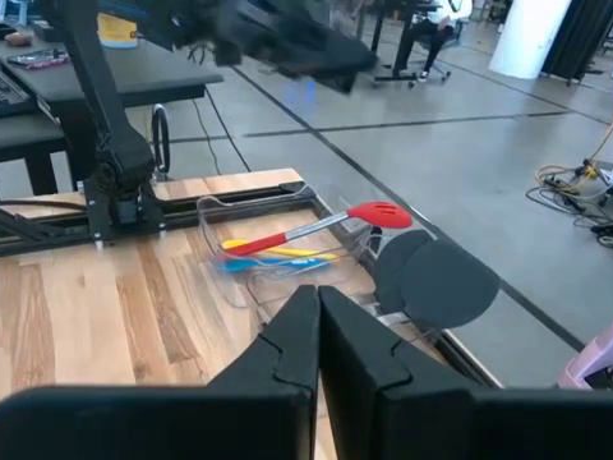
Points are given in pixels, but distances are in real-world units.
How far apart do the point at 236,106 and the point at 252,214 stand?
11.104 ft

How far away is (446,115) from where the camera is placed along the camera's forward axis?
4550 mm

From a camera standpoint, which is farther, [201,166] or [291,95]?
[291,95]

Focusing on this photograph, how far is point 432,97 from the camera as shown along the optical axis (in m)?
5.09

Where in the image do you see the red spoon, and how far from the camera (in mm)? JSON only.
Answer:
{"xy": [316, 229], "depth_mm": 678}

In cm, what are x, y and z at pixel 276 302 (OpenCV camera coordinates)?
(-4.8, 11.1, 63.9)

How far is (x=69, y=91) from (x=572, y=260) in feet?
8.88

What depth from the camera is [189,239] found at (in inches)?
29.10

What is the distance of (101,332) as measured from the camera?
542 millimetres

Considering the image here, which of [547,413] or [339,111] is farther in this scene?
[339,111]

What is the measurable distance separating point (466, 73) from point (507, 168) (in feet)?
10.51

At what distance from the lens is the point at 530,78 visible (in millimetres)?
6179

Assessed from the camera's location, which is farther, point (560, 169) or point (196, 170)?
point (560, 169)

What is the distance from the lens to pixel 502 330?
1.95m

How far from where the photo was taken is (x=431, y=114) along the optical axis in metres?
4.53

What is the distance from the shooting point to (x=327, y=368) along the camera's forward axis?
3.36 inches

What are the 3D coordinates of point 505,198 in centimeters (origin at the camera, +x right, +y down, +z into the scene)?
(143.3, -22.7, 310.1)

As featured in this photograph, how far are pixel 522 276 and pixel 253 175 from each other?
75.68 inches
